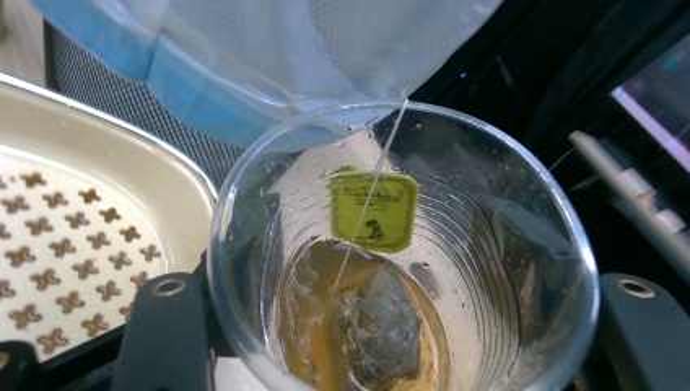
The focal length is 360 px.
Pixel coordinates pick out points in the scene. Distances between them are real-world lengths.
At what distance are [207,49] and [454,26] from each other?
0.131 m

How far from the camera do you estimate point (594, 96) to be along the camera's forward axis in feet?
5.700

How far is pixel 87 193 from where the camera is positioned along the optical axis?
143 millimetres

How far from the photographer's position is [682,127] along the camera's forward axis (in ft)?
4.521

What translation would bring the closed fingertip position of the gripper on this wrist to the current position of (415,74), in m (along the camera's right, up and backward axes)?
(0.037, 0.085, -0.116)

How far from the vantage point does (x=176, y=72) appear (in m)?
0.160

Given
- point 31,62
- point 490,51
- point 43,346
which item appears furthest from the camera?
point 490,51

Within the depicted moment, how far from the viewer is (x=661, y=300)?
0.208 ft

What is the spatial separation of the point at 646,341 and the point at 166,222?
15.6 centimetres

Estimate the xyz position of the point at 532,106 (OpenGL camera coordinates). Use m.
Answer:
(1.055, 0.494, -1.969)

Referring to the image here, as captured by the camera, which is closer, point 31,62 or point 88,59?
point 88,59

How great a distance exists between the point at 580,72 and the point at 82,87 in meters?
2.157

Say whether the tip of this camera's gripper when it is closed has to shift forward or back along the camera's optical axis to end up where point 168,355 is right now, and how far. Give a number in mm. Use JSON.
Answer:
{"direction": "back", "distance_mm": 60}

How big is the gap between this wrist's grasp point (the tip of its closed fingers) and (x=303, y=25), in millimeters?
93

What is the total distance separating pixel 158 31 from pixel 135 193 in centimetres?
7.0

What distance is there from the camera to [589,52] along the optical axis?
1752 mm

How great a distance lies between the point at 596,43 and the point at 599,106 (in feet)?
1.039

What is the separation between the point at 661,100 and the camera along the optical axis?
1465mm

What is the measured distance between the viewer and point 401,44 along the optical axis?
0.195 metres

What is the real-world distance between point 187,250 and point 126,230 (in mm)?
27

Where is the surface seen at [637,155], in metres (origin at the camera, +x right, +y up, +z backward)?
(1.224, 0.165, -1.467)

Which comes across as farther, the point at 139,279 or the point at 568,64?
the point at 568,64

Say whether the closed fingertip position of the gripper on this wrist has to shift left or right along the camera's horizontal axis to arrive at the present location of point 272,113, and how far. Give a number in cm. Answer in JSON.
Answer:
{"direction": "left", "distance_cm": 4.5}

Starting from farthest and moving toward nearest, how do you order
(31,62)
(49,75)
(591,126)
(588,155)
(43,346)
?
1. (591,126)
2. (588,155)
3. (31,62)
4. (49,75)
5. (43,346)

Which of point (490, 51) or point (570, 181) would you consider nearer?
point (490, 51)

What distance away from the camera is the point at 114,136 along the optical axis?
0.463ft

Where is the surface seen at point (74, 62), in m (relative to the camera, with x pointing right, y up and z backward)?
(-0.153, 0.075, -0.199)
